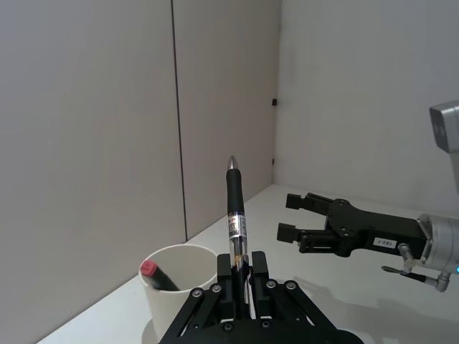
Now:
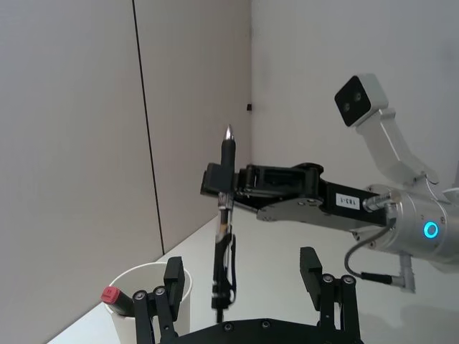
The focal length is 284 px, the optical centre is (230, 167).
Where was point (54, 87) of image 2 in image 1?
[98, 75]
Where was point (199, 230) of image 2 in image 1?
[221, 220]
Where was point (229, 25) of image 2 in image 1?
[259, 20]
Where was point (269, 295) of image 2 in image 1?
hidden
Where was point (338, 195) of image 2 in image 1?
moved
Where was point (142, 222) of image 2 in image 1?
[169, 208]
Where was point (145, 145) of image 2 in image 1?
[176, 134]
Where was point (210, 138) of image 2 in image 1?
[236, 131]
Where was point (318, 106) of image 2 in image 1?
[344, 103]
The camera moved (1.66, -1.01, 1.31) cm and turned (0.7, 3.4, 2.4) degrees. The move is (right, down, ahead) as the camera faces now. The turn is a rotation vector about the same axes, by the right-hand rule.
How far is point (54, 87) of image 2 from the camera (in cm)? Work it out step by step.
Same point in image 1: (98, 75)
Lens distortion: small
Corrected for the turn = (98, 75) rotated by (-0.7, -3.4, -2.4) degrees = (74, 82)
Shift in x = 74 - 54 = 20 px
Pixels from centre = 74 - 230 = -156 px
Depth = (focal length * move right - pixels from centre * move ahead) / shift = (284 * 1.66 - (-156) * 1.31) / 20 = (471.44 - (-204.36)) / 20 = 675.8 / 20 = 33.8 cm
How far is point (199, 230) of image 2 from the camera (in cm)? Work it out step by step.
Same point in image 1: (221, 220)
Lens distortion: small
Corrected for the turn = (221, 220) rotated by (-0.7, -3.4, -2.4) degrees = (206, 224)
Shift in x = 206 - 199 = 7 px, too small to triangulate
Depth: about 65.2 cm
